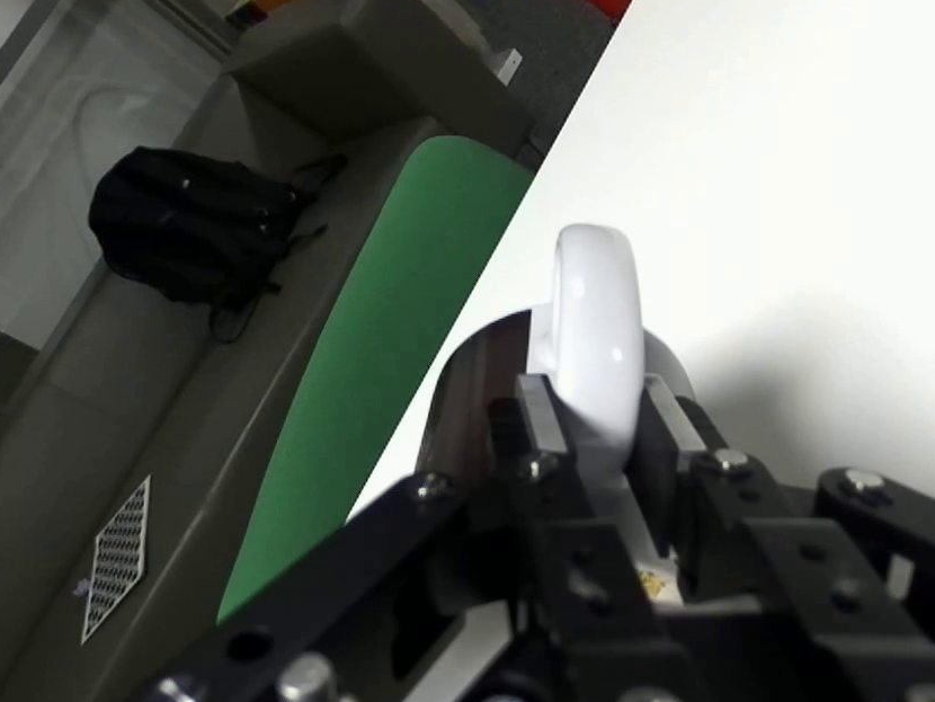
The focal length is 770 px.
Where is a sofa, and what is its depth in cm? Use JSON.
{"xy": [105, 411], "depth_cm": 180.8}
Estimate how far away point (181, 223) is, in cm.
174.2
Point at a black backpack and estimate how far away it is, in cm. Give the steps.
Pixel: (201, 224)
Edge pixels: (127, 156), (290, 252)
Span in pixels = √((290 − 127)² + (252 − 156)²) = 189 px
Physical span ≈ 46.4 cm
Depth = focal length × physical span / span in pixels = 770 × 46.4 / 189 = 189.0 cm
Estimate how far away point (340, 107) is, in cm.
178.1
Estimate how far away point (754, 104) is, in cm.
43.9
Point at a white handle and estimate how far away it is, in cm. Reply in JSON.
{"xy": [599, 322], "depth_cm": 16.0}
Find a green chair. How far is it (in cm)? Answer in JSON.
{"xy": [392, 334], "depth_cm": 62.9}
